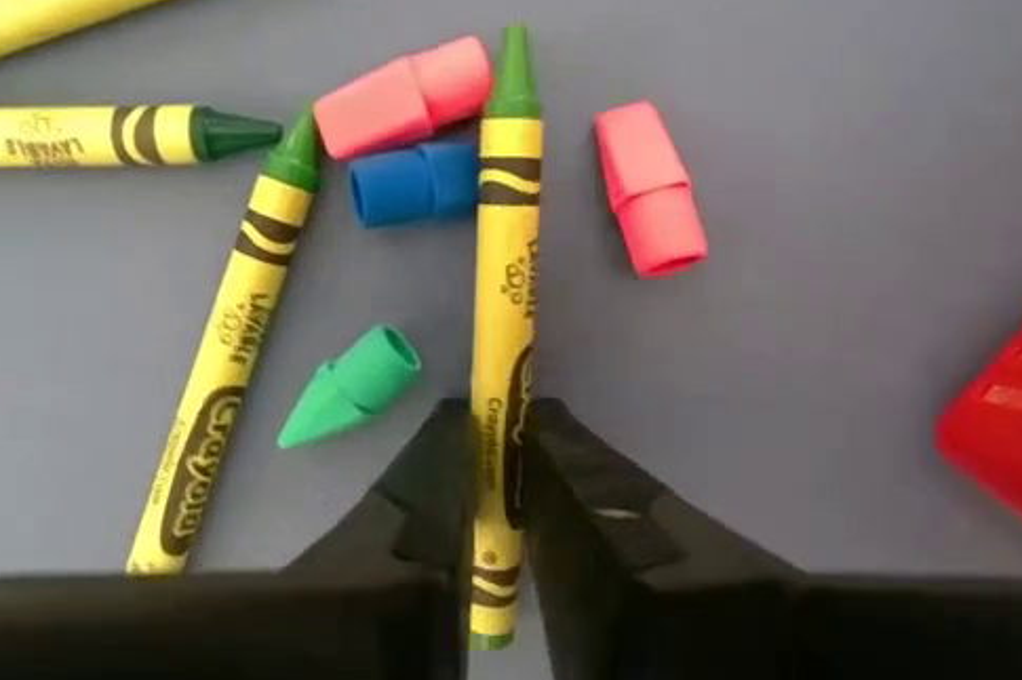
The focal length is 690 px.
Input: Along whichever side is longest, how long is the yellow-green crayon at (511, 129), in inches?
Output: 3.3 inches
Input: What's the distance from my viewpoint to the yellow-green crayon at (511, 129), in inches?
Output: 3.3 inches
